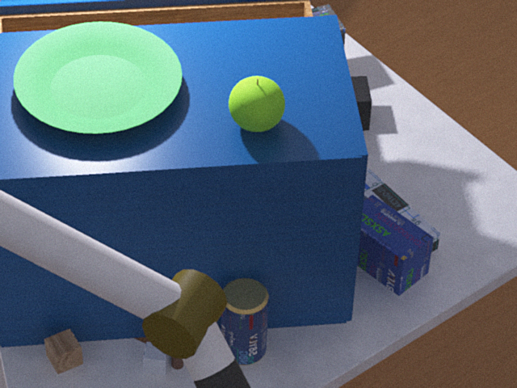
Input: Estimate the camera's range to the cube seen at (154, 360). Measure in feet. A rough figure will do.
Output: around 7 ft
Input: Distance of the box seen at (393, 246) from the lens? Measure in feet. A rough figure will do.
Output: around 8 ft
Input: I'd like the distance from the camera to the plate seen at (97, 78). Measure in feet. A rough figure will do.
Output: around 7 ft
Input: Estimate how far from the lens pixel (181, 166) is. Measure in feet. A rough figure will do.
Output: around 7 ft
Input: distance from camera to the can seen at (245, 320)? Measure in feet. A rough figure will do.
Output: around 7 ft
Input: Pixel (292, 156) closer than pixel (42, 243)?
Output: no
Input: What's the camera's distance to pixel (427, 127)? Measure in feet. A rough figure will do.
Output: around 9 ft
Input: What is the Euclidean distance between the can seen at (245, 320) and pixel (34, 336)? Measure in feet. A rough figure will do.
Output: around 1 ft
